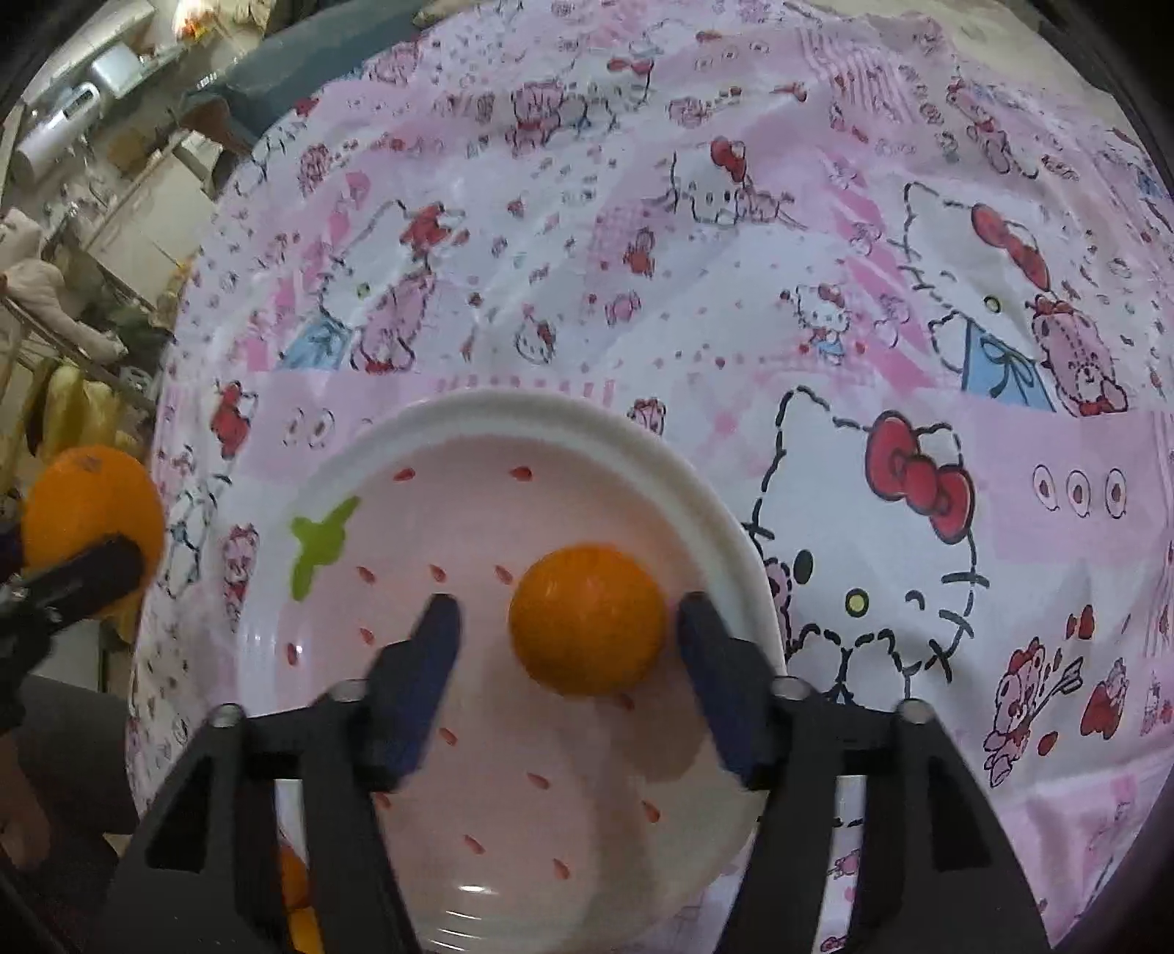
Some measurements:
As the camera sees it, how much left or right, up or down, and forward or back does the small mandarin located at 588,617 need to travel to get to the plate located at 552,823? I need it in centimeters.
Left: 1.0 centimeters; down: 7.5 centimeters; forward: 0.6 centimeters
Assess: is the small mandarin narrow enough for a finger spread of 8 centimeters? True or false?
True
